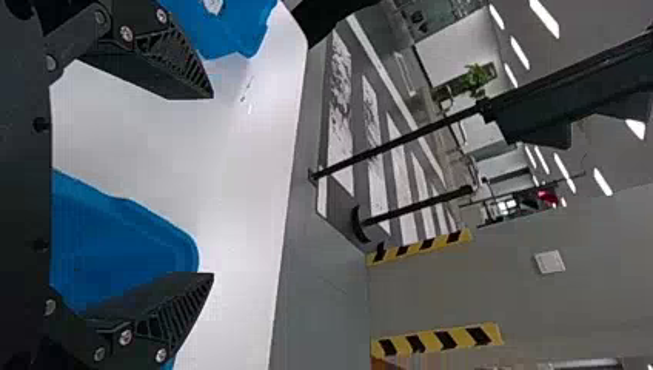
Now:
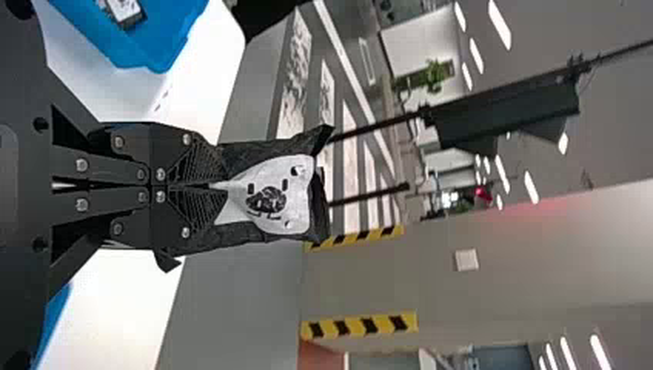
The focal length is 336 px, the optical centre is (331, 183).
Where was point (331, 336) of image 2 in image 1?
[406, 353]
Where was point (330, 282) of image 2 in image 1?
[397, 296]
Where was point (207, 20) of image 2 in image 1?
[274, 21]
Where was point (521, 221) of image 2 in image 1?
[609, 214]
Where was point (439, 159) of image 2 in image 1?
[490, 165]
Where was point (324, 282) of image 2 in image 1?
[391, 297]
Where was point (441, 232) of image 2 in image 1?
[515, 233]
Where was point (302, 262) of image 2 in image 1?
[366, 279]
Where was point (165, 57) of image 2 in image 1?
[252, 42]
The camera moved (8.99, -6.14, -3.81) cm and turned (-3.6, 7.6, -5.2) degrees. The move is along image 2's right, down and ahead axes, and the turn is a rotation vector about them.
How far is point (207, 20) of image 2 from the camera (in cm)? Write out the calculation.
In image 1: (274, 21)
Lens distortion: small
Without the rotation = (274, 21) rotated by (3.6, -7.6, 5.2) degrees = (241, -18)
Shift in y = -18 - 20 = -38 px
Pixels from centre = -18 - 183 = -201 px
Depth = (focal length * move down - pixels from centre * move ahead) / shift = (336 * (-6.14) - (-201) * (-3.81)) / (-38) = (-2063.04 - 765.81) / (-38) = -2828.85 / (-38) = 74.4 cm
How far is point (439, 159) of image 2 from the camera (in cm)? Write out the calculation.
In image 1: (490, 165)
Lens distortion: small
Without the rotation = (490, 165) rotated by (3.6, -7.6, 5.2) degrees = (441, 157)
Shift in x = 441 - 439 = 2 px, too small to triangulate
Depth by eye: about 1032.1 cm
